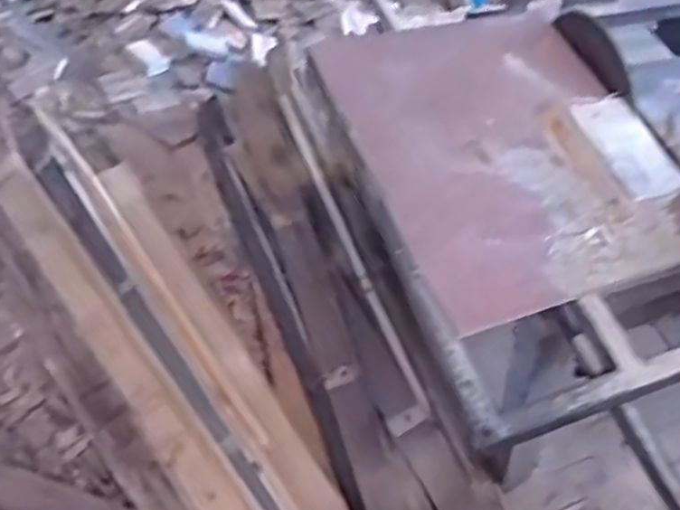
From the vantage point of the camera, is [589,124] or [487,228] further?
[589,124]

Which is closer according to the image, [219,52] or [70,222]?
[70,222]

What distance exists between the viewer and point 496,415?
709 mm

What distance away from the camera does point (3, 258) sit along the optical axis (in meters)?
1.577

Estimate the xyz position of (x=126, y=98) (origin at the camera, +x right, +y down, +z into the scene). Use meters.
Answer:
(-0.476, -0.371, 1.799)

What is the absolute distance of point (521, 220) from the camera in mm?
859

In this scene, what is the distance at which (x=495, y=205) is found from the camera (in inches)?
34.67

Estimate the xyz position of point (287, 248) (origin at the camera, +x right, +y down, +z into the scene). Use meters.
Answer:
(-0.094, -0.015, 1.509)

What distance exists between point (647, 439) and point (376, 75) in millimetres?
660

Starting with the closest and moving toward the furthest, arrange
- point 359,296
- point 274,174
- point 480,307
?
point 480,307 < point 359,296 < point 274,174

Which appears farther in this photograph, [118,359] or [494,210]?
[118,359]

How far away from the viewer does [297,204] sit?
1506 mm

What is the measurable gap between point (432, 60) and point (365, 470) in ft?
2.350

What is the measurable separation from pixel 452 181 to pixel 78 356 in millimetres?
899

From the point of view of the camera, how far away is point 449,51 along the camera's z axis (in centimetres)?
111.9

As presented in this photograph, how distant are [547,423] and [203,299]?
0.931m

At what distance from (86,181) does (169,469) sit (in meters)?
0.628

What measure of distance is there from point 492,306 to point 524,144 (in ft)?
0.934

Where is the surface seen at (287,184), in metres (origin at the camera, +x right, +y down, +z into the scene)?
(-0.098, -0.152, 1.568)

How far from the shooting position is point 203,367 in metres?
1.413

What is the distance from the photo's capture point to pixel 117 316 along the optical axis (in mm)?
1478

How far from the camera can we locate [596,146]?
93.2 cm

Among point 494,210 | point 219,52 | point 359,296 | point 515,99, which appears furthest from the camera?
point 219,52
